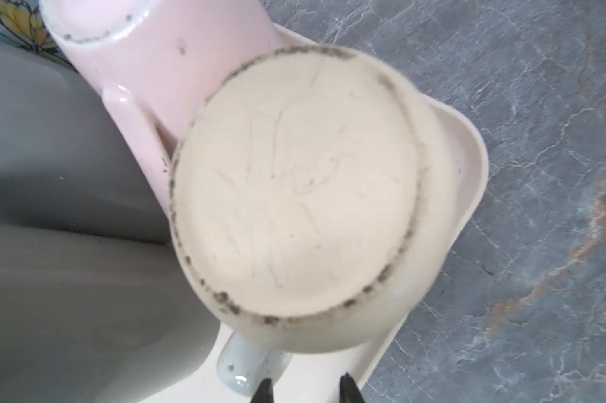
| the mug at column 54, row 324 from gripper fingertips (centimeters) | 8 |
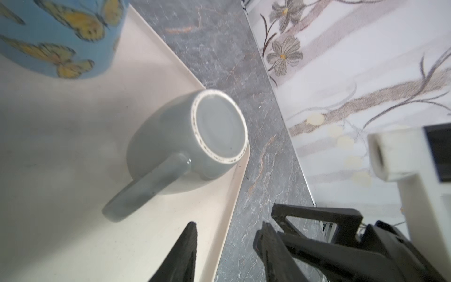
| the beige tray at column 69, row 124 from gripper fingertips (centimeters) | 15 |
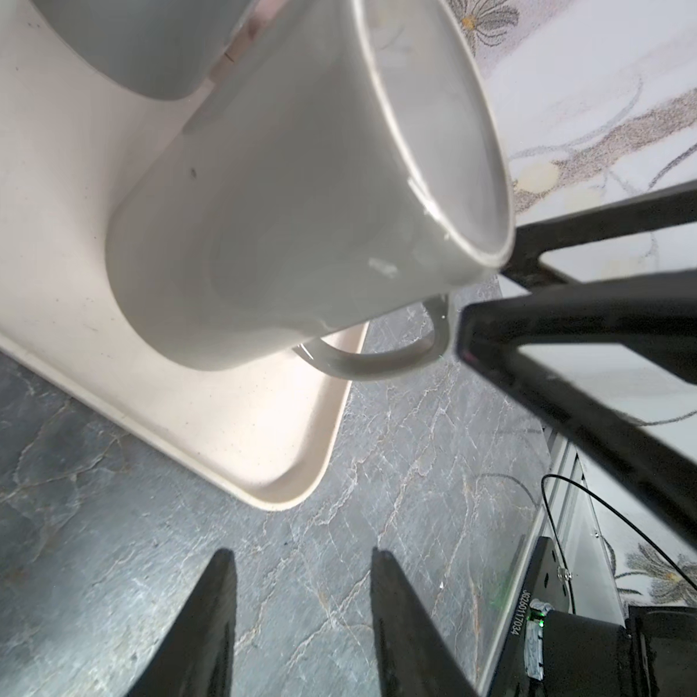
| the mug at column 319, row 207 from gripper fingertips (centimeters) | 8 |
